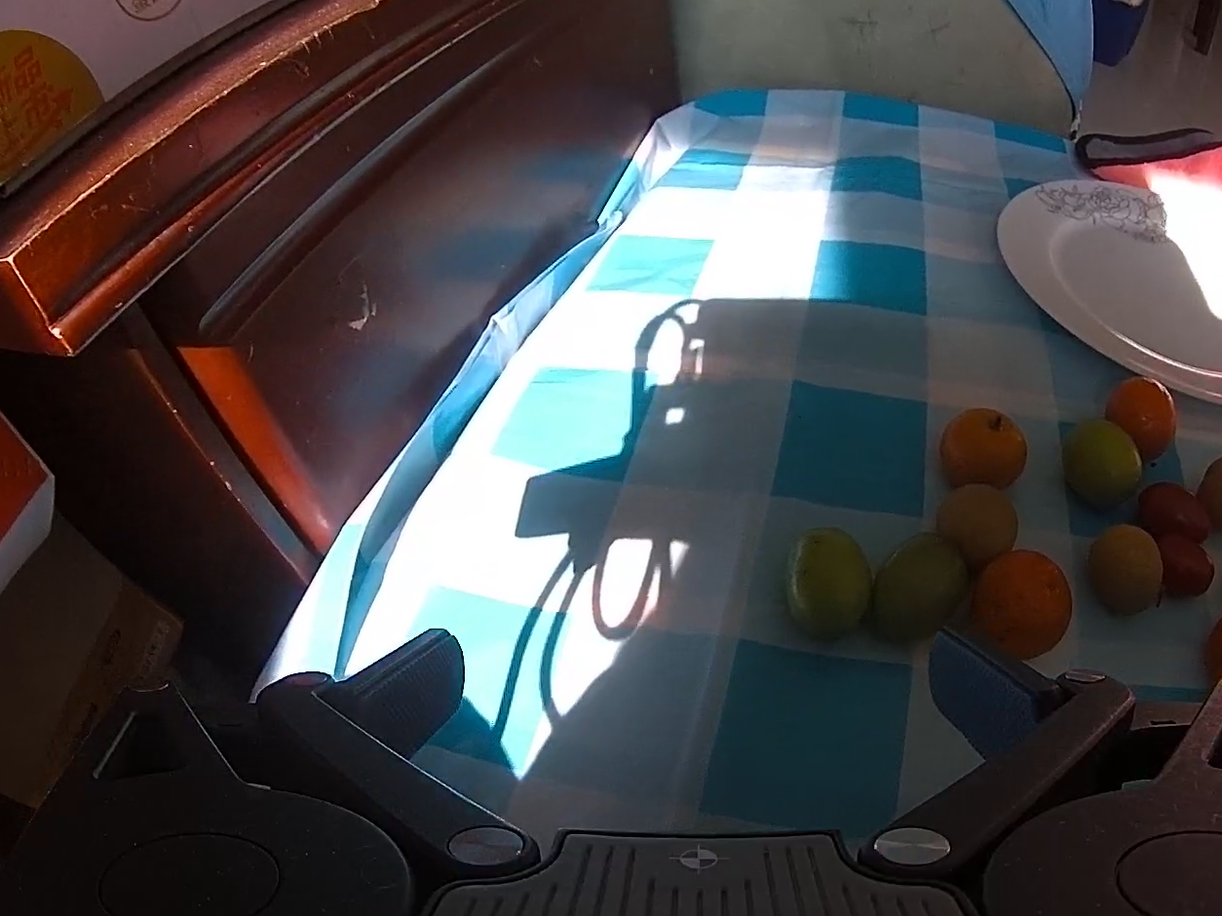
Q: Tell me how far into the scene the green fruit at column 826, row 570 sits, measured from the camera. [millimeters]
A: 212mm.
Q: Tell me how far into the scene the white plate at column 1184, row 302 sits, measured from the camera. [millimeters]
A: 313mm.
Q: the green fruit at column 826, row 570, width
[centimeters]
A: 2.5cm.
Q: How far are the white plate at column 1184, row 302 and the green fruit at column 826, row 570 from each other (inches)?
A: 10.4in.
